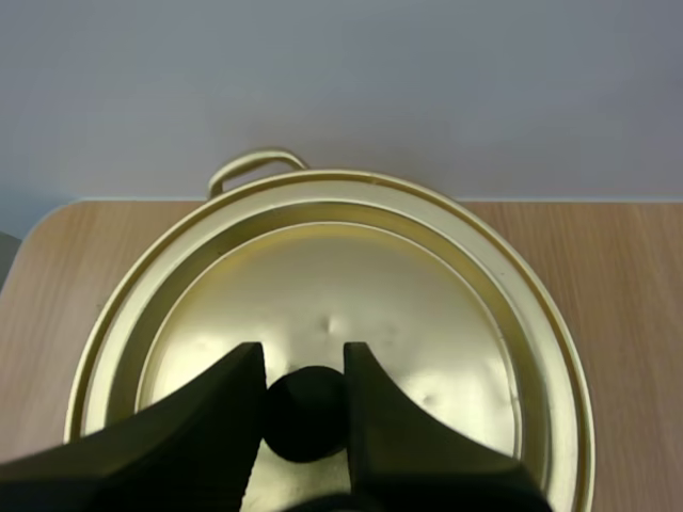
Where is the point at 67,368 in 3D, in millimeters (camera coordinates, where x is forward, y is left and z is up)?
(281, 193, -78)

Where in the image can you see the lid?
[352,289]

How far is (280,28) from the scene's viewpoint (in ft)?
0.515

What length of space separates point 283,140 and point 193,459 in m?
0.184

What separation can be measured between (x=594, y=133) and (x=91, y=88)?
0.245m

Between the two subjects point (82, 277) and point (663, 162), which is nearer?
point (663, 162)

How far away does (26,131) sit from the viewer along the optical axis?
24.1 cm

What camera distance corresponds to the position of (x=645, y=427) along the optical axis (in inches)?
8.28

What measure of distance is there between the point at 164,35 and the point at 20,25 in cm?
5.8

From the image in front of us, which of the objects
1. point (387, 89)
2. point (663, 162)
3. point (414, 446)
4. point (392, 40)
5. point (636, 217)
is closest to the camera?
point (414, 446)

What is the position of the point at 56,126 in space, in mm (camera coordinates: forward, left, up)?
(234, 167, 73)

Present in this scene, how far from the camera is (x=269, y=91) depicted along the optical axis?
0.192 meters

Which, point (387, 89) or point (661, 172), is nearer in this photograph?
point (387, 89)

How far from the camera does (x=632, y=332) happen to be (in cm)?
22.8

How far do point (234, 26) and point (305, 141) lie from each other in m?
0.077

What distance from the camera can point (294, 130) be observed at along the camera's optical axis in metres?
0.218

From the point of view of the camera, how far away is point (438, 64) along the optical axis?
0.548 ft

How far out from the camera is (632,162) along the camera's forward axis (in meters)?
0.218
